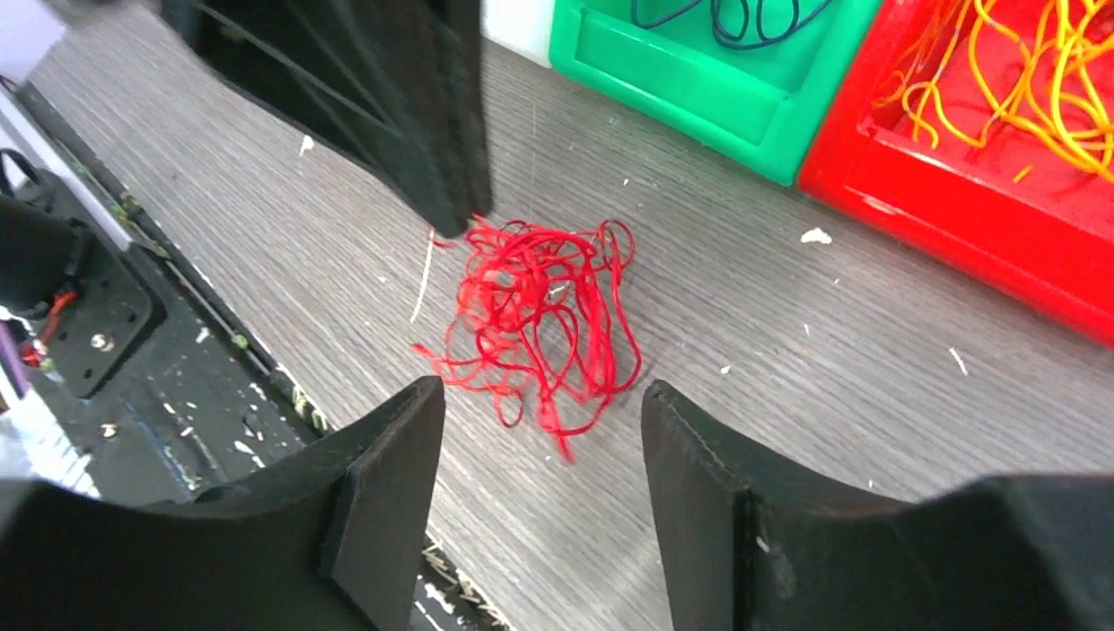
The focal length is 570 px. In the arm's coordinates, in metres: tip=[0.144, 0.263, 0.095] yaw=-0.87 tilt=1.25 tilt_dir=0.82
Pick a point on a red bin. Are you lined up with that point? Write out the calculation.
Red bin: at (996, 207)
Spot straight below the gripper: (613, 438)
Error right in the picture: about 0.127 m
Error up in the picture: about 0.053 m
Picture right, in the arm's axes = (cos(yaw), sin(yaw)) = (cos(-0.87), sin(-0.87)) = (0.645, -0.764)
Picture up, in the arm's axes = (-sin(yaw), cos(yaw)) = (0.764, 0.645)
Move = error right * picture right + error up * picture up = 0.127 * (0.645, -0.764) + 0.053 * (0.764, 0.645) = (0.122, -0.063) m
Goal = tip + move = (0.144, 0.263) + (0.122, -0.063) = (0.266, 0.200) m
Length of the move = sqrt(0.122^2 + (-0.063)^2) = 0.137 m
Lined up (within 0.02 m)? 0.137 >= 0.02, so no
